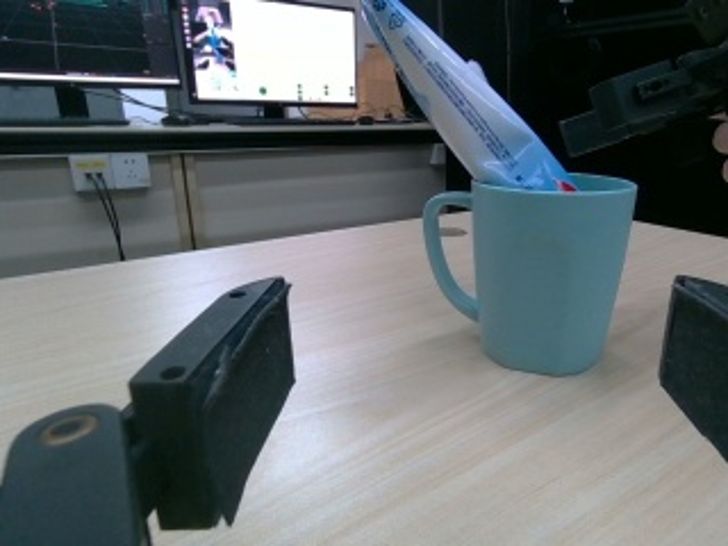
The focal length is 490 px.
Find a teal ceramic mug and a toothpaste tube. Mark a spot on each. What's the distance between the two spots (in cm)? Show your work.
Teal ceramic mug: pixel (549, 237), depth ≈ 24.2 cm
Toothpaste tube: pixel (490, 137), depth ≈ 26.1 cm
Offset in the image plane ≈ 6.1 cm
Depth offset = 26.1 - 24.2 = 1.9 cm
Distance = sqrt(offset in the image plane^2 + depth offset^2) = sqrt(6.1^2 + 1.9^2) = 6.4 cm
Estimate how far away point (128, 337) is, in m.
0.308
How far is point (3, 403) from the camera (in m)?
0.236
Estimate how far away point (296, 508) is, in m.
0.177
